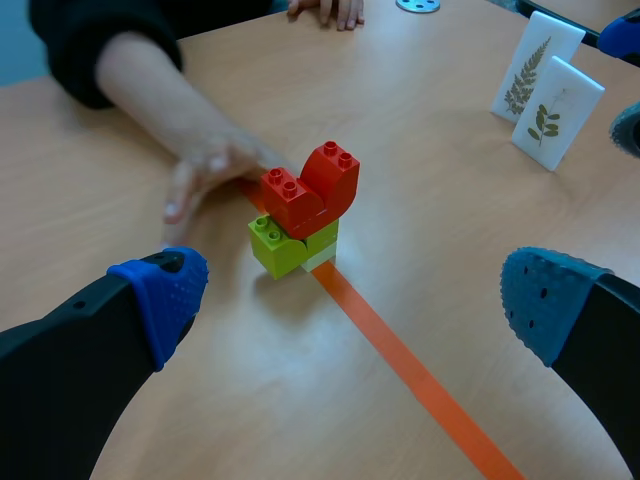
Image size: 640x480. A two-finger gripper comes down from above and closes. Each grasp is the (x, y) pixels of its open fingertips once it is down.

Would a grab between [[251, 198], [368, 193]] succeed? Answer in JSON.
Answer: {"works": true}

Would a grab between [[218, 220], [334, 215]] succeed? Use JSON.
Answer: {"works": false, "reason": "finger_hits_object"}

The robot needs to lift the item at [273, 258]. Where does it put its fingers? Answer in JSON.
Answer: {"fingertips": [[253, 201], [368, 197]]}

